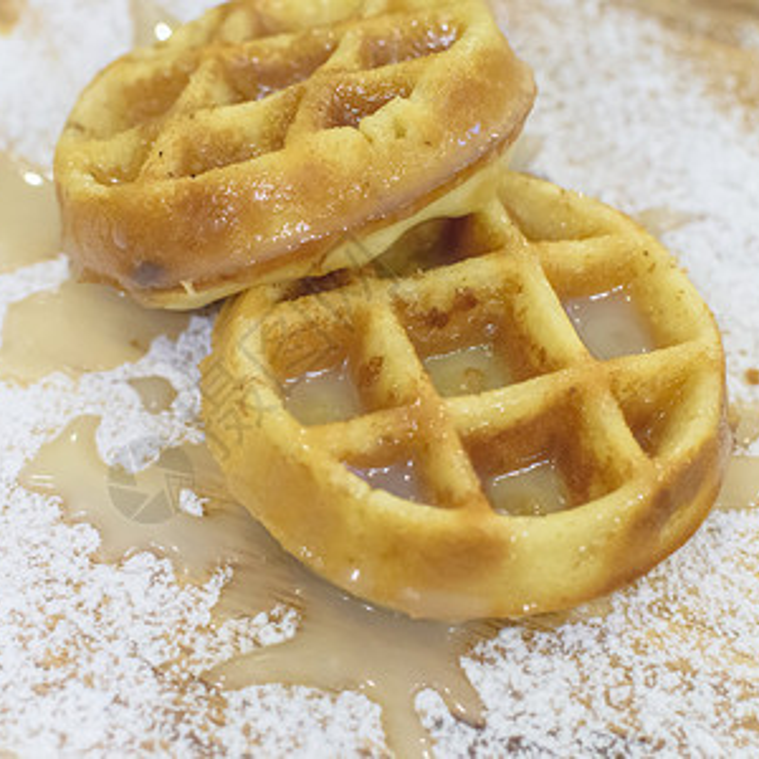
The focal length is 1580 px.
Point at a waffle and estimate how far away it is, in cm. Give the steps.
Location: (481, 428)
Edges: (208, 438), (719, 383)
Size in pixels = sqrt((719 - 208)**2 + (438 - 383)**2) = 514 px
Real size ~ 9.4 cm
Distance = focal length * real size / size in pixels = 1580 * 9.4 / 514 = 28.9 cm
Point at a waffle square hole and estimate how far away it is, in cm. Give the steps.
Location: (542, 464)
Edges: (474, 464), (616, 461)
Size in pixels = sqrt((616 - 474)**2 + (464 - 461)**2) = 142 px
Real size ~ 2.6 cm
Distance = focal length * real size / size in pixels = 1580 * 2.6 / 142 = 28.9 cm
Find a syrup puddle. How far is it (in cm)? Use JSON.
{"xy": [56, 340], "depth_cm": 33.8}
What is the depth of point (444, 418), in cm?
28.0
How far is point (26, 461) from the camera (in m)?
0.32
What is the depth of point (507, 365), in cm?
30.6
